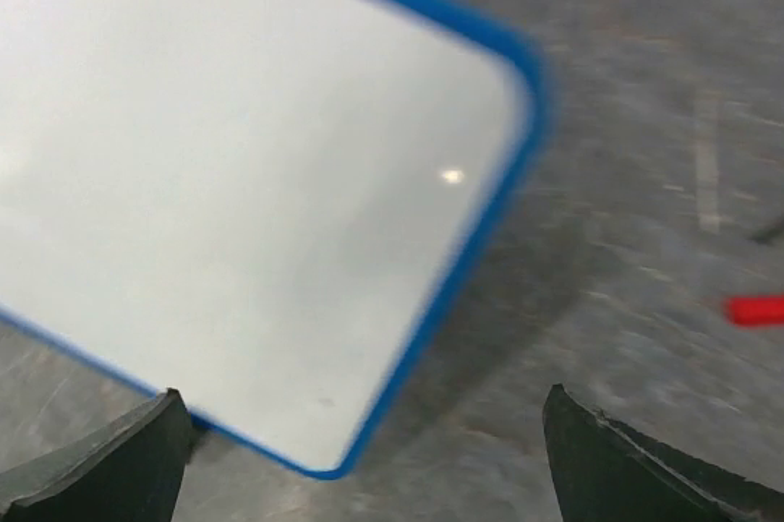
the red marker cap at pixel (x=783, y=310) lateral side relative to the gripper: Right
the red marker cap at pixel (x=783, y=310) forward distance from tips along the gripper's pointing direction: 0.12 m
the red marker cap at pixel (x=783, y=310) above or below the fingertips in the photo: Above
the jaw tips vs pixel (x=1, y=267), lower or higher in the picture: Lower
